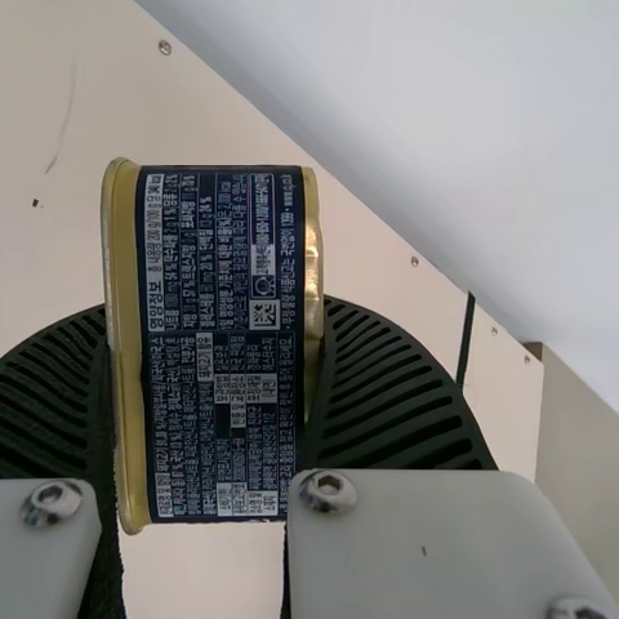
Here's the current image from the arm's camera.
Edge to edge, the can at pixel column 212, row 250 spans 46mm.
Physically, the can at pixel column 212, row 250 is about 81mm in length.
